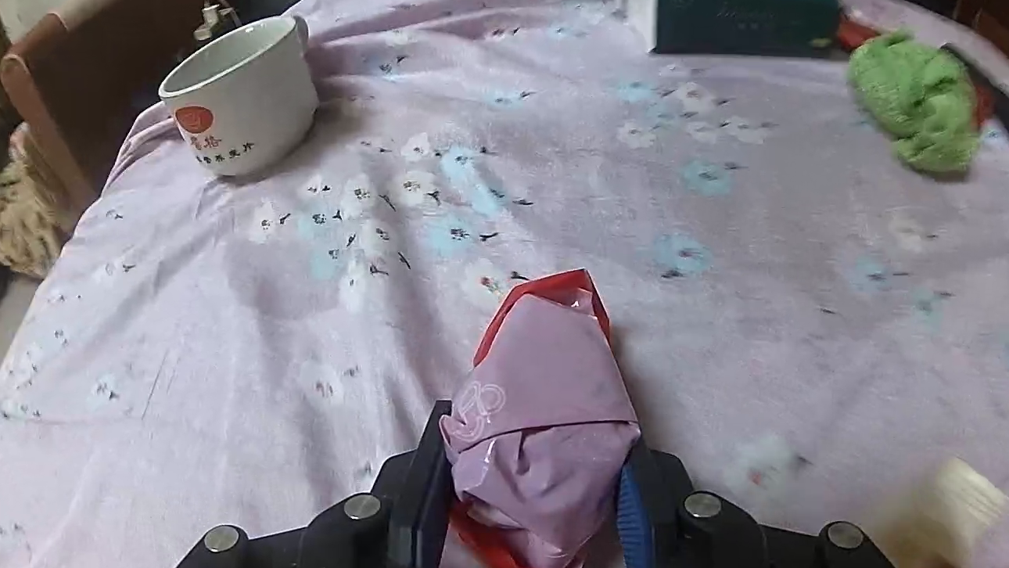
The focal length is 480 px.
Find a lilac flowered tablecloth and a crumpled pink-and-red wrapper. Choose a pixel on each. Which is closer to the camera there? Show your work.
Lilac flowered tablecloth: at (302, 318), depth ≈ 16.2 cm
Crumpled pink-and-red wrapper: at (548, 435), depth ≈ 9.3 cm
Comparison: 9.3 < 16.2
Answer: crumpled pink-and-red wrapper
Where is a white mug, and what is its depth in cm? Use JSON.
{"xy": [243, 98], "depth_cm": 19.0}
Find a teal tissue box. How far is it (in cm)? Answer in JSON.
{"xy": [740, 12], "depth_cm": 24.3}
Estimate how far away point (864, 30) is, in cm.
28.2
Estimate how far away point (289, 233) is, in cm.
19.0
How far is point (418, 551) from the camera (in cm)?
7.0
